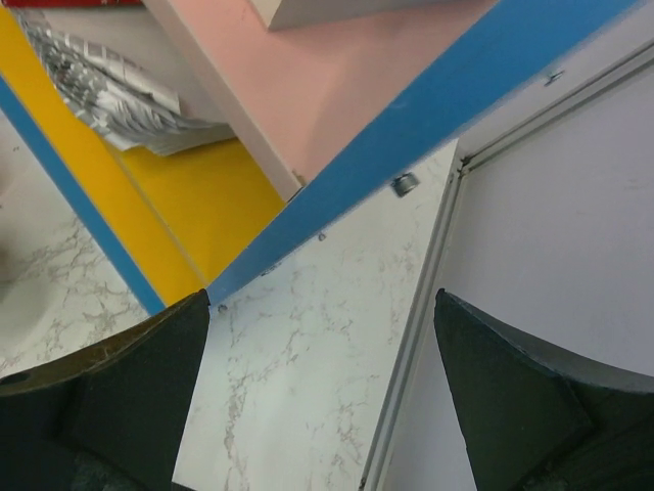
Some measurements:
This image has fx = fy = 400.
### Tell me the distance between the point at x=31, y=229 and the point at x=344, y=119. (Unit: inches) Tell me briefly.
approx 17.4 inches

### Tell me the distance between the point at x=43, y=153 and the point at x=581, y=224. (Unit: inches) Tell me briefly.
approx 25.7 inches

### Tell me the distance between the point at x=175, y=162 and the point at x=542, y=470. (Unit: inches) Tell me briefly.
approx 8.4 inches

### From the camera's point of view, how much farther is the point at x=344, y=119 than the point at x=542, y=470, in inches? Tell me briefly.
Roughly 1.7 inches.

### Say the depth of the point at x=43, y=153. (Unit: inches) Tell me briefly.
It's 17.3 inches away.

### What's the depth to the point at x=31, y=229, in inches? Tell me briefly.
Maybe 16.6 inches.

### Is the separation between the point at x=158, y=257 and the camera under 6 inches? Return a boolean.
False

